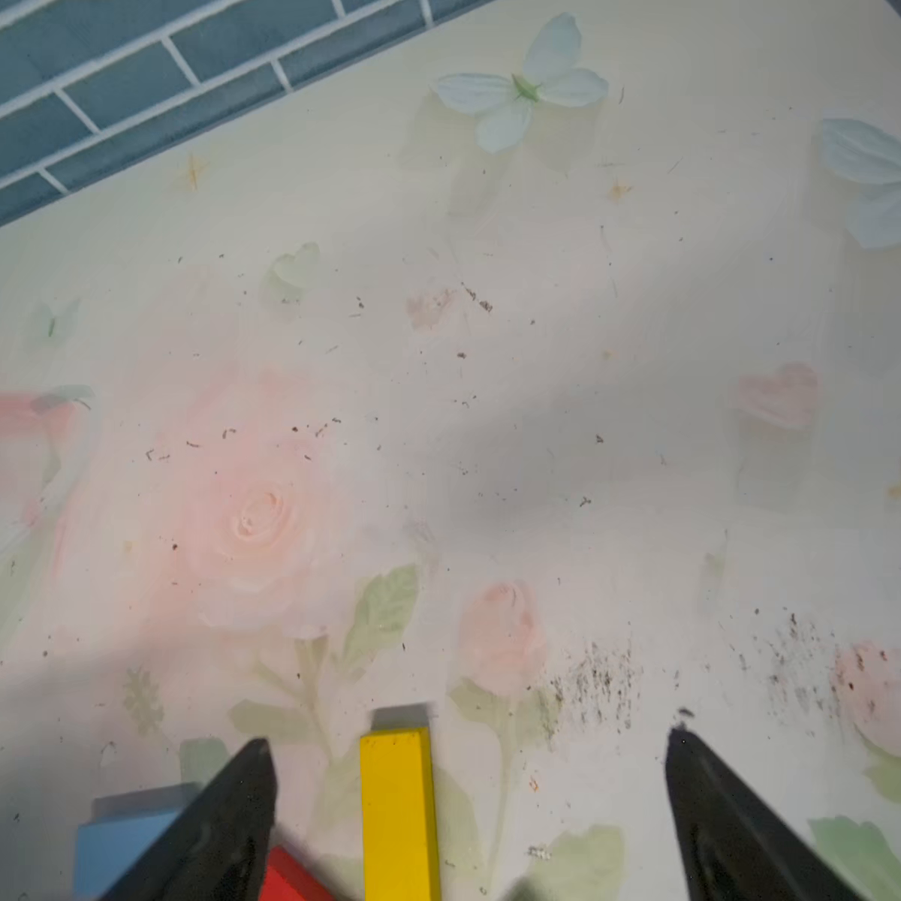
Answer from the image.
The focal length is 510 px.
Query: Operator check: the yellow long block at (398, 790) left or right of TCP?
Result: For the yellow long block at (398, 790), it's left.
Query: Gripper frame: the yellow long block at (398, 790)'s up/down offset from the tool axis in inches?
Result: I'd say 5.2 in down.
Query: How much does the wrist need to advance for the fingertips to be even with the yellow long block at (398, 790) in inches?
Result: That'd be 3.0 in.
